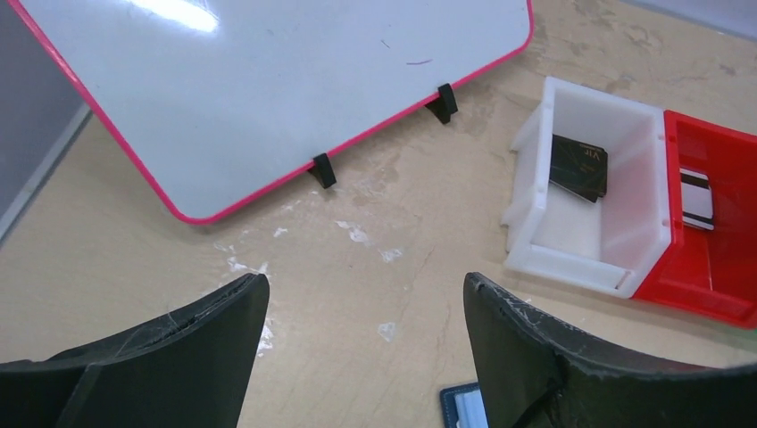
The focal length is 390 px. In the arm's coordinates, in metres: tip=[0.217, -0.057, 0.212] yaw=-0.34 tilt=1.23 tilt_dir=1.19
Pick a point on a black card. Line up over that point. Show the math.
Black card: at (579, 158)
Going straight down, the gripper lands at: (348, 335)
Gap right in the image: about 0.242 m
Gap up in the image: about 0.184 m
Image right, in the arm's axes = (cos(yaw), sin(yaw)) = (cos(-0.34), sin(-0.34)) = (0.943, -0.333)
Image up, in the arm's axes = (-sin(yaw), cos(yaw)) = (0.333, 0.943)
Move = gap right * image right + gap up * image up = 0.242 * (0.943, -0.333) + 0.184 * (0.333, 0.943) = (0.289, 0.093) m
New position = tip + move = (0.217, -0.057) + (0.289, 0.093) = (0.506, 0.036) m
Length of the move = sqrt(0.289^2 + 0.093^2) = 0.304 m
Lined up to begin with (within 0.02 m)? 0.304 >= 0.02, so no
